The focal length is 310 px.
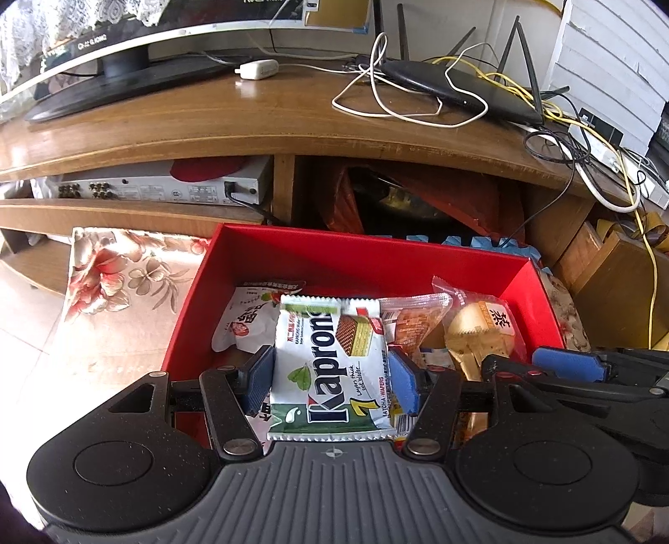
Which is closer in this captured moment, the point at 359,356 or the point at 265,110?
the point at 359,356

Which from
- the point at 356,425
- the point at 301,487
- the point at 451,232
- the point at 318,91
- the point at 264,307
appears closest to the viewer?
the point at 301,487

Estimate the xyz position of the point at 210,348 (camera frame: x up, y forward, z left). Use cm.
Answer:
(-5.0, 22.4, 9.5)

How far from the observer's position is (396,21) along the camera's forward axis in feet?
1.385

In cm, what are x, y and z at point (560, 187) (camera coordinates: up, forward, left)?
(10.5, 26.7, -24.8)

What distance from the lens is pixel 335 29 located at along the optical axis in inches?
12.56

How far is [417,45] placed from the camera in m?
0.461

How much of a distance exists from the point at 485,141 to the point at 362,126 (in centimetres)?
13.5

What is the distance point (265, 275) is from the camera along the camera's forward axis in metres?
0.279

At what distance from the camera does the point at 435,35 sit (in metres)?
0.442

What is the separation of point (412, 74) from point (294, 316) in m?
0.375

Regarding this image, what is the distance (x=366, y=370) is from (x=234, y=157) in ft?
0.912

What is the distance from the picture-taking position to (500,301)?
25.0cm

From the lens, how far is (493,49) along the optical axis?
44.4 cm

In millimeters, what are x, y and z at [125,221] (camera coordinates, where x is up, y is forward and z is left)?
(67, 282, 227)

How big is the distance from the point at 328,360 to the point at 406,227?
0.285m

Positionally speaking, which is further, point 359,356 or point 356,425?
point 359,356

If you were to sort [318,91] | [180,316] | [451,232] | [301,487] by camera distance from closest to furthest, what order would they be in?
[301,487]
[180,316]
[318,91]
[451,232]

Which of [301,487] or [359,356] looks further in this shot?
[359,356]

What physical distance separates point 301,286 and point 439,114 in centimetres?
24.9

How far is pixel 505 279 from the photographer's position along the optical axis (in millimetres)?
273

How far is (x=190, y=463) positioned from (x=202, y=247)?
0.892 ft

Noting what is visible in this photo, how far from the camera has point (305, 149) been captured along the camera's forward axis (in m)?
0.237
